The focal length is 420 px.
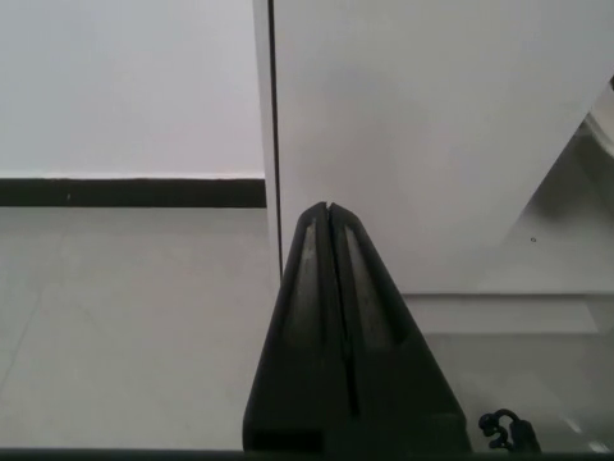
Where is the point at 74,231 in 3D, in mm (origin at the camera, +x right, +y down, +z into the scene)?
(-390, 1, 675)

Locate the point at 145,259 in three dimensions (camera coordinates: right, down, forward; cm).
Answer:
(-26.1, 4.6, 65.2)

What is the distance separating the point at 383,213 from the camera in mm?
379

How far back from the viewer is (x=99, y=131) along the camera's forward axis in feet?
1.945

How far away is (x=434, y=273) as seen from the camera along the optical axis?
46.3cm

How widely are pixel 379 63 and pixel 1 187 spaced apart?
676 mm

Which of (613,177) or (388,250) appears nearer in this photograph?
(388,250)

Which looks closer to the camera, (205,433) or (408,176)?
(408,176)

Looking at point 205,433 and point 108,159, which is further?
point 108,159

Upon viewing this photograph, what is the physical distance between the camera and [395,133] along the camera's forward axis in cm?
30.9

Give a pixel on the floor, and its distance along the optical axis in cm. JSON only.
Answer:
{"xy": [79, 334], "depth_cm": 57.9}

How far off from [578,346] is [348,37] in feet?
1.929

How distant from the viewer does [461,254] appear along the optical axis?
1.428 ft

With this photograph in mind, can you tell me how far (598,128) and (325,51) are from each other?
0.788 ft

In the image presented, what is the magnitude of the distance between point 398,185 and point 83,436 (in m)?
0.492

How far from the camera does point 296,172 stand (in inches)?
13.17

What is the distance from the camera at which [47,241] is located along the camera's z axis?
66.3cm

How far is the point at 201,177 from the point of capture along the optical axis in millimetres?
663
